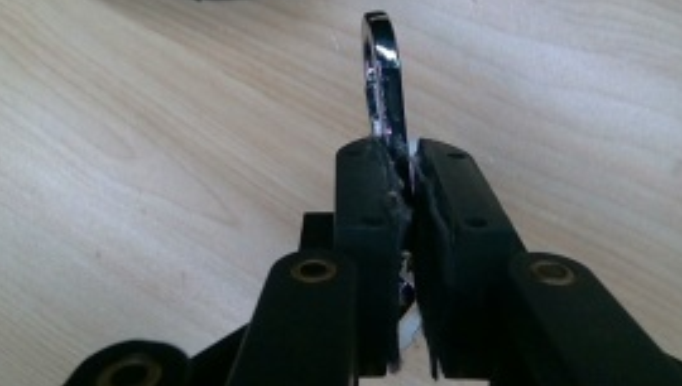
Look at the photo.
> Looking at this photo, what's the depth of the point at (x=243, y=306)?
0.218 meters.
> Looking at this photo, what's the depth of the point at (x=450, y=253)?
0.080 meters.
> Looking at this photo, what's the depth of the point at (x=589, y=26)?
0.212 meters.
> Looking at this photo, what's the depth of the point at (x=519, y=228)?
0.214 meters.
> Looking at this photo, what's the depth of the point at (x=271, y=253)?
0.217 meters.
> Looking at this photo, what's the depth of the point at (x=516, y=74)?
0.213 meters.
